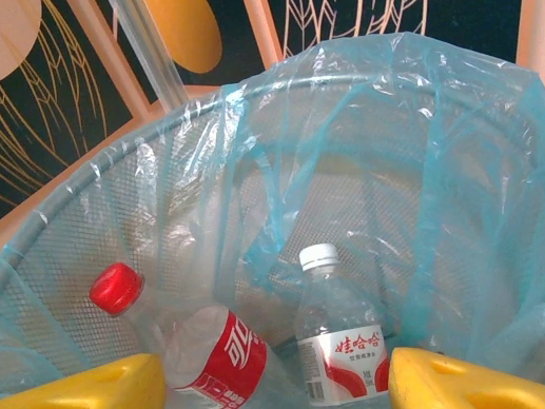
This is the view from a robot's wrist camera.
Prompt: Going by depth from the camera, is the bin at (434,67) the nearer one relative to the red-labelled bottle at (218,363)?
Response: Yes.

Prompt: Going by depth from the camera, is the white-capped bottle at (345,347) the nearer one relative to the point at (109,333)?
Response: No.

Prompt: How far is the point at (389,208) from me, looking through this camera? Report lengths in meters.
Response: Roughly 0.294 meters.

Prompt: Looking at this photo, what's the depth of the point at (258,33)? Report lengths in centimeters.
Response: Roughly 62.2 centimeters.

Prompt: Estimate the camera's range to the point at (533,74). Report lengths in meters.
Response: Roughly 0.167 meters.

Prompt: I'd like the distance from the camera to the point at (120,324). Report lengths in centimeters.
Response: Roughly 26.0 centimeters.

